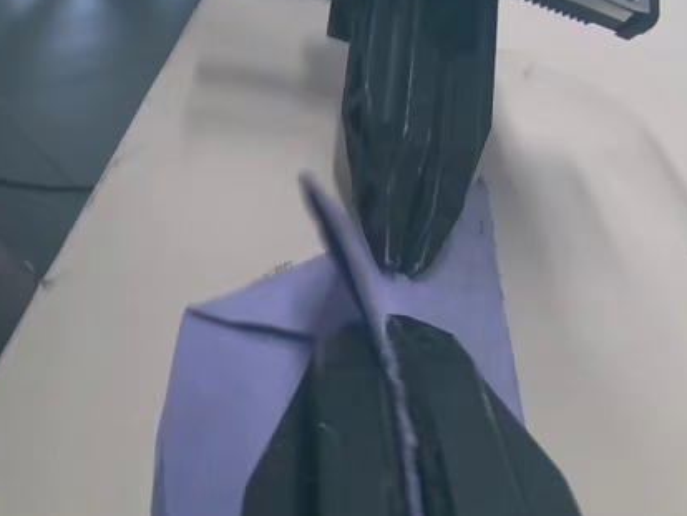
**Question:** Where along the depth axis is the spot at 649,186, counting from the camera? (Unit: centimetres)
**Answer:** Estimated at 21.0 centimetres.

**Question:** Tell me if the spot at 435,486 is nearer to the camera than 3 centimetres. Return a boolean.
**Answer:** false

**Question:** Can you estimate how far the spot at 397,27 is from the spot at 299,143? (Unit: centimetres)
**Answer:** About 3.4 centimetres, straight-line.

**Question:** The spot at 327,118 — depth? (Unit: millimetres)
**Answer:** Somewhere near 166 millimetres.

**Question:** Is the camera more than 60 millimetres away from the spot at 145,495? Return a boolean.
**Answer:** true

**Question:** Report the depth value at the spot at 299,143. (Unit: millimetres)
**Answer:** The camera is 155 millimetres from the spot at 299,143.

